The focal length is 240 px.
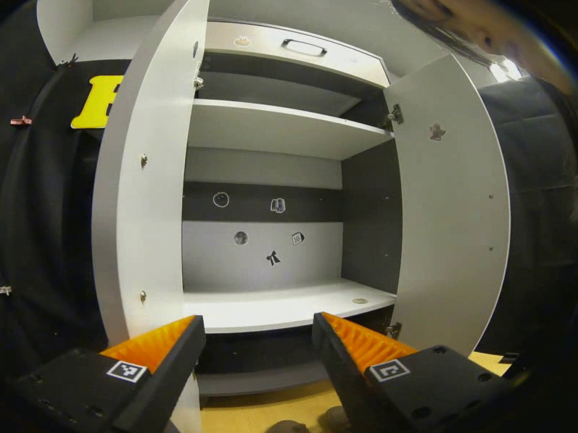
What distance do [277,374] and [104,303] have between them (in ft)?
1.577

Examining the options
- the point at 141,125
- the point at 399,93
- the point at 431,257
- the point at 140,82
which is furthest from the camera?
the point at 399,93

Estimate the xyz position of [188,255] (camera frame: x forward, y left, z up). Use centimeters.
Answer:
(57.4, 26.9, -12.2)

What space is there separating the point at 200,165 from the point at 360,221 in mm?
494

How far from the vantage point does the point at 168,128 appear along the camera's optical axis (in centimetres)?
18.7

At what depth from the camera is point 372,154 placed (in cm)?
58.9

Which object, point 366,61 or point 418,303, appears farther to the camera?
point 366,61

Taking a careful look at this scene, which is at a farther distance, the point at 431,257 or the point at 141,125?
the point at 431,257

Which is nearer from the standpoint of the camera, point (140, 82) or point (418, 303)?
point (140, 82)

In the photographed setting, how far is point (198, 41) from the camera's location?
0.240 m

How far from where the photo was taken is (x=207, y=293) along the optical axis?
52.6 cm

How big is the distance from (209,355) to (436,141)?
2.460ft

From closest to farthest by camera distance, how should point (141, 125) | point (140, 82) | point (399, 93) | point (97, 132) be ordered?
1. point (140, 82)
2. point (141, 125)
3. point (399, 93)
4. point (97, 132)

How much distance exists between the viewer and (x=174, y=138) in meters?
0.221

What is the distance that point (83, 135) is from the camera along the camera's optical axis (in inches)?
21.65

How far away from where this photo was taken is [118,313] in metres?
0.091

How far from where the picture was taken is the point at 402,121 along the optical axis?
459mm

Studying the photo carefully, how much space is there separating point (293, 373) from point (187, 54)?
0.680 metres

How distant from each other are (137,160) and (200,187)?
512mm

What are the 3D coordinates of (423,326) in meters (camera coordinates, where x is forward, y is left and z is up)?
(0.375, -0.289, -0.261)

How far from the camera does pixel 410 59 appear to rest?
1.497 m

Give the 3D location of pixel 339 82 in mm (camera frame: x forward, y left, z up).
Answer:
(496, -142, 389)

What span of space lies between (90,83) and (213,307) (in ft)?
3.598
